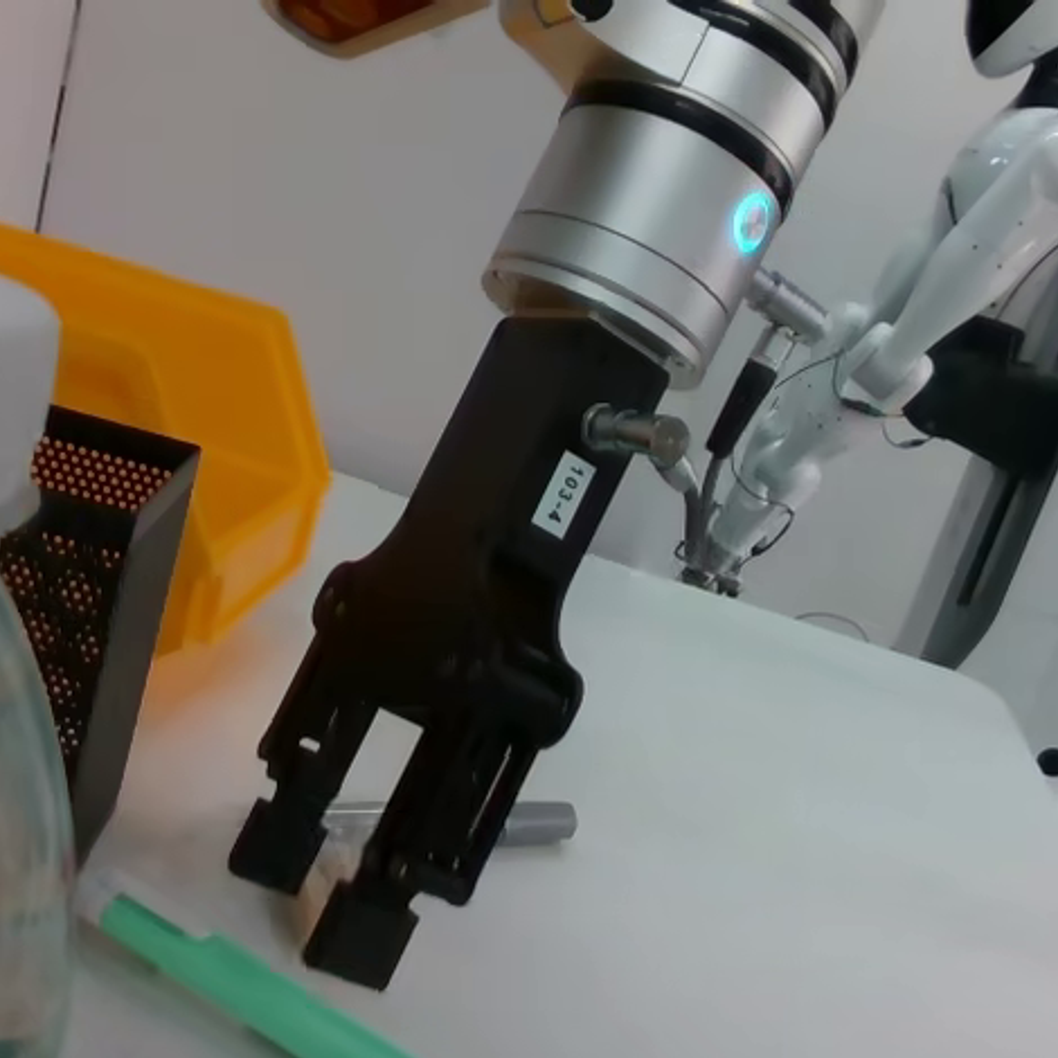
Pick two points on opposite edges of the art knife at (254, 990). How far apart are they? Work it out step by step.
Physical size ≈ 1.5 cm
Edge pixels: (236, 1019), (270, 966)
Size in pixels = sqrt((270 - 236)^2 + (1019 - 966)^2) = 63 px
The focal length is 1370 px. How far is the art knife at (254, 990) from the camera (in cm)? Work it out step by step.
Depth = focal length * physical size / size in pixels = 1370 * 1.5 / 63 = 32.6 cm
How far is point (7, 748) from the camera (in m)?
0.13
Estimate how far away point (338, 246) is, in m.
0.80
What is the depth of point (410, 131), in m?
0.78
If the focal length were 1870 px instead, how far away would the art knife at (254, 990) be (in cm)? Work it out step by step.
Depth = focal length * physical size / size in pixels = 1870 * 1.5 / 63 = 44.5 cm
